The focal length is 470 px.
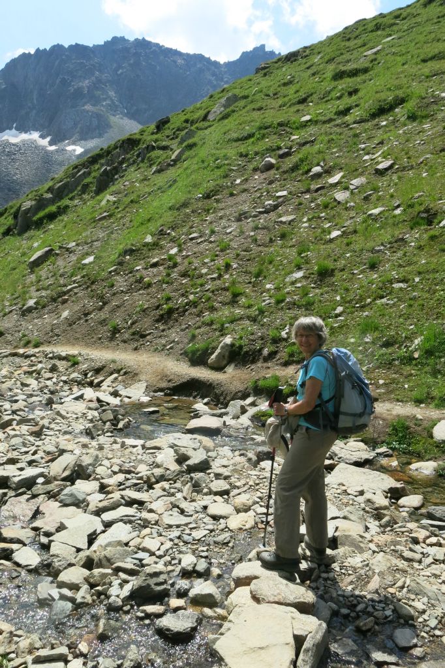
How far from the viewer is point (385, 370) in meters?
12.4

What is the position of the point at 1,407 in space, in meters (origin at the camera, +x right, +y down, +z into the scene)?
(-6.85, 2.28, 14.46)

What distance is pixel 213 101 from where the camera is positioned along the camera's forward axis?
154 feet

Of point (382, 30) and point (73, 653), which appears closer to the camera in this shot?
point (73, 653)

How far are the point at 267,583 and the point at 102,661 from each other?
1908 mm

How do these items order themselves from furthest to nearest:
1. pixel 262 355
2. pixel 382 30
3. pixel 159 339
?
pixel 382 30, pixel 159 339, pixel 262 355

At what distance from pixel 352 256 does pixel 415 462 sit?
30.4 ft

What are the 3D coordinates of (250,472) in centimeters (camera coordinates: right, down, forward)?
(57, 278, 934)

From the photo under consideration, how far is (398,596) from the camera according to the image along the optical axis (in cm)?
557

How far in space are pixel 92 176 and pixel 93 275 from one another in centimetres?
2164

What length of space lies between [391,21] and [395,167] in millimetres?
27484

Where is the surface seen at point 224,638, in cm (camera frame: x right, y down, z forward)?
(2, 308, 470)

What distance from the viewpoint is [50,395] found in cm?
1648

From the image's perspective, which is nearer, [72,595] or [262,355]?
[72,595]

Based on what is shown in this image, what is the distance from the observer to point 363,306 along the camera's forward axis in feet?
48.0

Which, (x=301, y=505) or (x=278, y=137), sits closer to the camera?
(x=301, y=505)

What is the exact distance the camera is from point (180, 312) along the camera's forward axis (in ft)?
67.8

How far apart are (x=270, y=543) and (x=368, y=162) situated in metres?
19.9

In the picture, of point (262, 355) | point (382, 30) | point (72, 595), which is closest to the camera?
point (72, 595)

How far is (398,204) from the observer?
18031 mm

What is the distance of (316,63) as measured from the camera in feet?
128

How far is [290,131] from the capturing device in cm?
2978

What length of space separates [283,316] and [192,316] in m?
4.99
